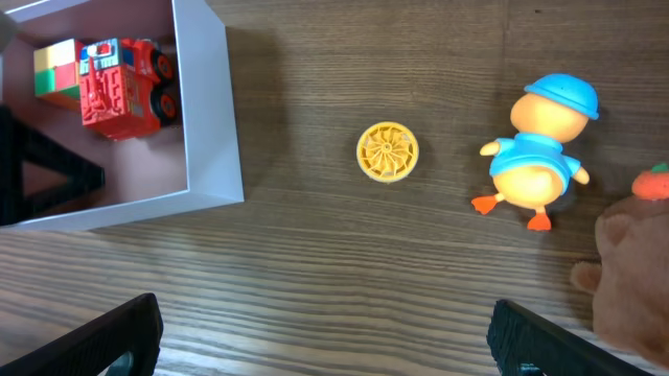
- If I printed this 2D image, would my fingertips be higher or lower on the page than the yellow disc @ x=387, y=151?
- lower
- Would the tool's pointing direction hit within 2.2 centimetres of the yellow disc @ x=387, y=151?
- no
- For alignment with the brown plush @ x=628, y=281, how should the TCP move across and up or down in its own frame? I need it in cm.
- right 19.7 centimetres; down 7.9 centimetres
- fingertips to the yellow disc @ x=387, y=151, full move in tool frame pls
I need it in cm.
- right 4.5 centimetres; down 2.0 centimetres; forward 19.9 centimetres
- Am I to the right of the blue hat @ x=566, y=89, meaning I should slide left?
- no
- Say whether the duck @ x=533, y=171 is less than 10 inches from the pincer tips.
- yes
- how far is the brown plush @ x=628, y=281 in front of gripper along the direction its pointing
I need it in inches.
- 4.2 inches
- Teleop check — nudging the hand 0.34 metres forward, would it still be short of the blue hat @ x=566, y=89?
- no
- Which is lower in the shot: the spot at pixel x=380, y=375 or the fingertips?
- the spot at pixel x=380, y=375
